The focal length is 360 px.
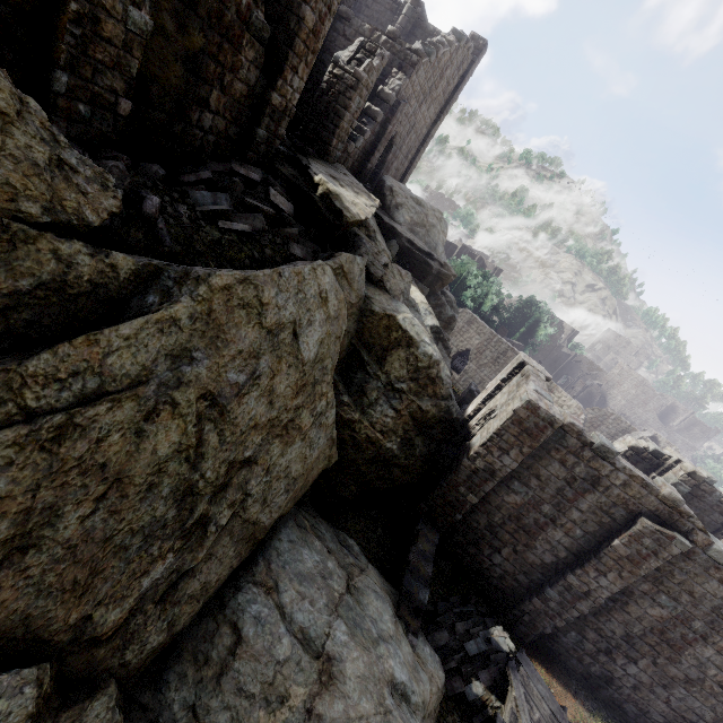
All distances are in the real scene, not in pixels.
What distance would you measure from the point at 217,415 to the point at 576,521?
1220 cm

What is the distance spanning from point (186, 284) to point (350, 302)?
585 centimetres

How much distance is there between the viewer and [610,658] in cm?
1291

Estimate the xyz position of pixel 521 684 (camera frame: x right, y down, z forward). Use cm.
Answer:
(445, 897, 1005)

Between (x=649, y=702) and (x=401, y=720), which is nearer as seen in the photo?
(x=401, y=720)

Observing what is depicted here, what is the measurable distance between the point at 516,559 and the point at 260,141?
53.6ft

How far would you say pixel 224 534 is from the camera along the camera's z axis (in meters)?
7.10

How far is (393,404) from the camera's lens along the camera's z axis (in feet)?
38.9

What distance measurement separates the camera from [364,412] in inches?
446

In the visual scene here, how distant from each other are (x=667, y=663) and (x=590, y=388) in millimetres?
70664

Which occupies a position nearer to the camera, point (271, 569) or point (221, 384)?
point (221, 384)

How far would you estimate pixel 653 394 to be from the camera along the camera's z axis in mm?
73812

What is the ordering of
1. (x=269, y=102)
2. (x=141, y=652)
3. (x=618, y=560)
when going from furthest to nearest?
(x=618, y=560)
(x=269, y=102)
(x=141, y=652)

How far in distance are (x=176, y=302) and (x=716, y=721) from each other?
20812 mm

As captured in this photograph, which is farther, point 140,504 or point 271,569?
point 271,569

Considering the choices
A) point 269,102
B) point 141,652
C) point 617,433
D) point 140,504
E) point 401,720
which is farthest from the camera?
point 617,433

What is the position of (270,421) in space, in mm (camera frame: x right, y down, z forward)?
(-1923, 1278, 7645)

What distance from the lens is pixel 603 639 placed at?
12.8 m

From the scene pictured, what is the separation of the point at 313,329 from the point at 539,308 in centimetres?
5709

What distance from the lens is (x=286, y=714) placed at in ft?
21.5

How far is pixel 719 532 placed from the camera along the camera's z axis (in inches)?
744

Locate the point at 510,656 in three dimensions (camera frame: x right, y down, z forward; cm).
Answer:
(468, 931, 1139)

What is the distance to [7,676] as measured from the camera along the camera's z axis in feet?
13.0
